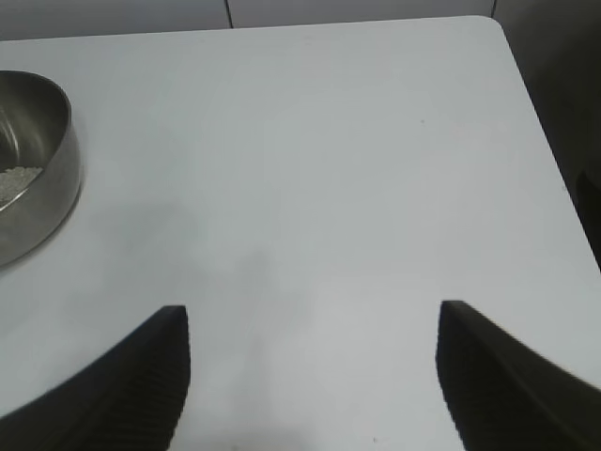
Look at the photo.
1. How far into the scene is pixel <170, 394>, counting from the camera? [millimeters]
107 mm
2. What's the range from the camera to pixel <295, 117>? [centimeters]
51.0 cm
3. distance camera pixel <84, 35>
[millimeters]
680 mm
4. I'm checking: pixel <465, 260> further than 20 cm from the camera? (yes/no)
yes
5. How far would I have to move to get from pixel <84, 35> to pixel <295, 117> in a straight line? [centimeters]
37.4 cm
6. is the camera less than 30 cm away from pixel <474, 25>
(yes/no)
no
